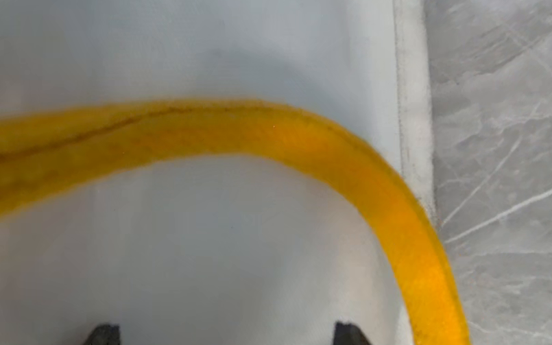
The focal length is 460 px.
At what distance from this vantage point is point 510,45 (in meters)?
0.205

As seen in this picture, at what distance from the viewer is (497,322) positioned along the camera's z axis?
0.221 m

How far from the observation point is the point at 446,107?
8.53 inches

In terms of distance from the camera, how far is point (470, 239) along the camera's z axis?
0.220 meters

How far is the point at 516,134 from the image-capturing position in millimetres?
209
